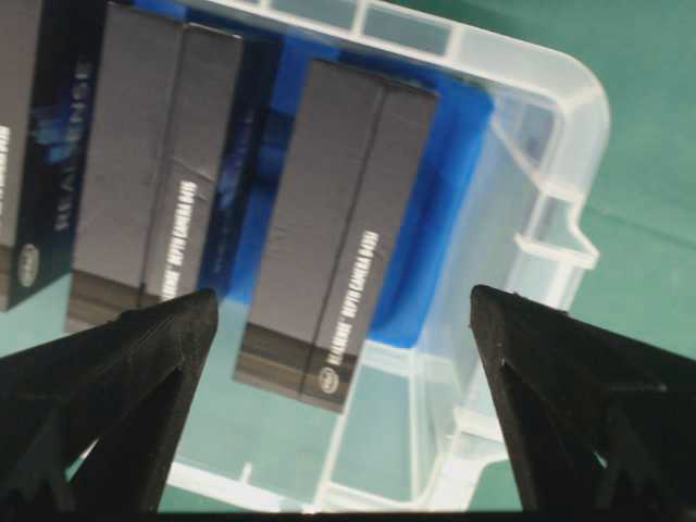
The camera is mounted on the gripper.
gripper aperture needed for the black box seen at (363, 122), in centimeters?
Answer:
It's about 5.1 cm across.
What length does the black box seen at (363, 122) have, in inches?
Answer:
5.6 in, roughly.
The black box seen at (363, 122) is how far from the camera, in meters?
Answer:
0.276 m or so.
